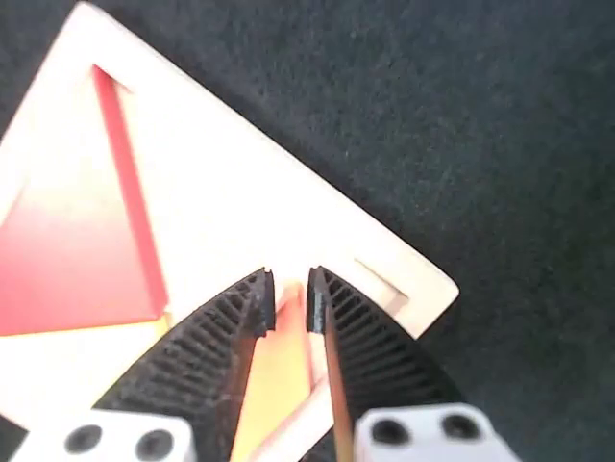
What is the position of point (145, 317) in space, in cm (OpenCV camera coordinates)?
(-5.1, 2.6, 13.0)

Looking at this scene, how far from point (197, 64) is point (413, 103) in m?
0.060

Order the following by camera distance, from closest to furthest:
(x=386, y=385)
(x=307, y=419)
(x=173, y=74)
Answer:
(x=386, y=385) → (x=173, y=74) → (x=307, y=419)

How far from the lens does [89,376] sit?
0.140 m

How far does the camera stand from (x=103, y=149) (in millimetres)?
119

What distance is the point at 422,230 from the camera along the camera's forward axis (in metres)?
0.127

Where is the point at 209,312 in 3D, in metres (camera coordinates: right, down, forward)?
(-0.027, 0.020, 0.108)

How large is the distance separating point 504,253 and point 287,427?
86mm

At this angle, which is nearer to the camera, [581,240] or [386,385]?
[386,385]

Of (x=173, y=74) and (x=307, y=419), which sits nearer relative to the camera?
(x=173, y=74)

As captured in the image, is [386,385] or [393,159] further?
[393,159]

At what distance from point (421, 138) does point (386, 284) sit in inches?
1.71

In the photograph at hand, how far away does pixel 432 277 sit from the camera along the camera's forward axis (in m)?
0.125

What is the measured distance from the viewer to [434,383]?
0.289 feet

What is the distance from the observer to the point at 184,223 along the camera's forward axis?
12.8cm

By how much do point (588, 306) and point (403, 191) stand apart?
0.067m

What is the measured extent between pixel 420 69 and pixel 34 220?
116mm

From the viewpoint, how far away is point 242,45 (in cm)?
11.7

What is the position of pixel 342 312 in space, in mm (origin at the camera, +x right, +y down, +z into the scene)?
(6, 20, 110)

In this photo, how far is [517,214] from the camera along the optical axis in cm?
12.5

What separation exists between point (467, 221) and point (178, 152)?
0.085 m

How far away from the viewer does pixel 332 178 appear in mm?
123

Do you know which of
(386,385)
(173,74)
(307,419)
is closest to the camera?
(386,385)
